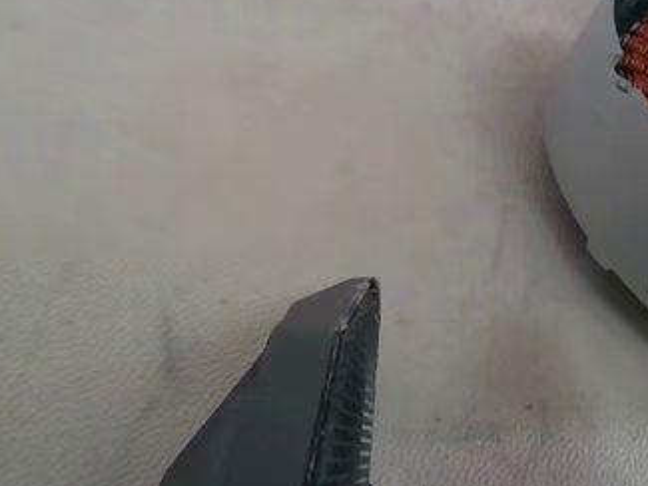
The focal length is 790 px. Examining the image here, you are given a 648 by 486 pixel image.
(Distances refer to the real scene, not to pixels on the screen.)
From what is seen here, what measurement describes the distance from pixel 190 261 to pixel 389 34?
6.9 centimetres

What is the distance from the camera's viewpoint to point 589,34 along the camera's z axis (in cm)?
13.0

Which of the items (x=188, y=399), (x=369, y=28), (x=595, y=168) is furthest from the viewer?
(x=369, y=28)

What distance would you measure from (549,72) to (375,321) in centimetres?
8.3

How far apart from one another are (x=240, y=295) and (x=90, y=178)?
0.027 meters

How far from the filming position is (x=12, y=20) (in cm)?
12.5

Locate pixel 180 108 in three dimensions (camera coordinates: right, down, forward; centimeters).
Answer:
(-2.2, -2.1, 12.4)

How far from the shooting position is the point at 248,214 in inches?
4.51

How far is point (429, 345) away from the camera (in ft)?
0.359

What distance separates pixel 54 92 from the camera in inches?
4.67

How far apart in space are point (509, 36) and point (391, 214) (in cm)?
6.5

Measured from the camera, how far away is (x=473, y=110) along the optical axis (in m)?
0.145

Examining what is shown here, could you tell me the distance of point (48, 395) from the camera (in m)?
0.091

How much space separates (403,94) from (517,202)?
29 millimetres

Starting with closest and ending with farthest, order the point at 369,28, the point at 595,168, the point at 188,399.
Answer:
the point at 188,399 < the point at 595,168 < the point at 369,28

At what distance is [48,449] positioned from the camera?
0.088m

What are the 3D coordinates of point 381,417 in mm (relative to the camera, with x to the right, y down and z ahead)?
(7, 22, 101)

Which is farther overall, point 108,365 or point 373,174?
point 373,174

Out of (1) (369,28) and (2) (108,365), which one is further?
(1) (369,28)

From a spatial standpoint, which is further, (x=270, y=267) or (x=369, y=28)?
(x=369, y=28)

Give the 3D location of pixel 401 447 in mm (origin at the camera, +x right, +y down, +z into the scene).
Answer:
(10, 26, 99)

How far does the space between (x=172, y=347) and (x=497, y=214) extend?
0.194 ft

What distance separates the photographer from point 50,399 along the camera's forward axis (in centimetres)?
9.1
